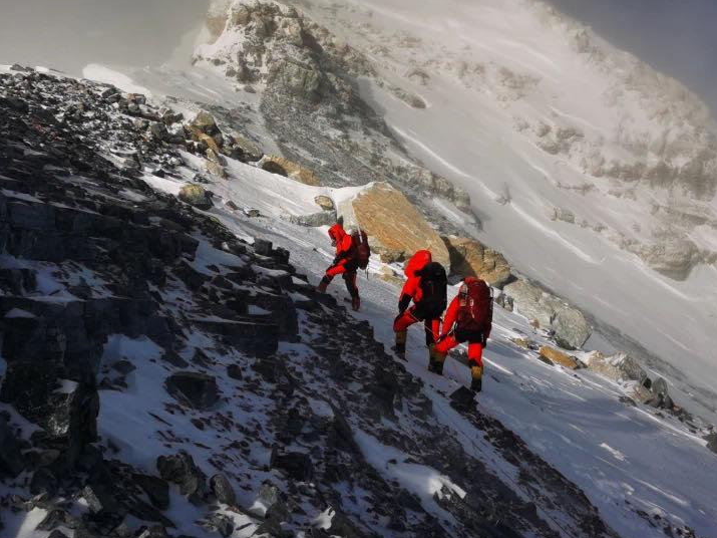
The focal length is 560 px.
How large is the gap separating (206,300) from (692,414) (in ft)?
91.0

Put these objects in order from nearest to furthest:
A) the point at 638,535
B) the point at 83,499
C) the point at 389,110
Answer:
the point at 83,499 < the point at 638,535 < the point at 389,110

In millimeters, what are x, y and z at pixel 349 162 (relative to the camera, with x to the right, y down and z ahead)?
(-257, -6264, 32653)

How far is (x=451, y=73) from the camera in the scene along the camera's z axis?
61.5 meters

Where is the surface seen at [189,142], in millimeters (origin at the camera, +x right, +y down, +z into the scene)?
(-5007, -3991, 18365)

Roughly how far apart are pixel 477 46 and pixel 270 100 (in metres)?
41.1

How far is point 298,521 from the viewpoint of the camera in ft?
13.4

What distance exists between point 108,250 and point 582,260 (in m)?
43.8

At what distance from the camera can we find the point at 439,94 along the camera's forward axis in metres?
56.7

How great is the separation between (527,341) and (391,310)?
7.21m

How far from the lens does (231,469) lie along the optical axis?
4.44 meters

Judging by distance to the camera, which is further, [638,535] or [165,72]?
[165,72]

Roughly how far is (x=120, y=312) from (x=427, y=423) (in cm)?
372

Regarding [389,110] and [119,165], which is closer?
[119,165]

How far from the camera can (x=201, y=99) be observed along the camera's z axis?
28.7m

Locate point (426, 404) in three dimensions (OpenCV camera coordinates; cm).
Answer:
(96, 176, 741)

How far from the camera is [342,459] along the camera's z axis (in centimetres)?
526

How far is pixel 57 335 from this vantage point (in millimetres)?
4318

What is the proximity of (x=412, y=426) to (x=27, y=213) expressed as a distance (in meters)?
4.48

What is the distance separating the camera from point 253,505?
13.4ft

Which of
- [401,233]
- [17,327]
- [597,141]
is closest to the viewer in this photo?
[17,327]

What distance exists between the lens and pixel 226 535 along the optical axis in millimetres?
3704
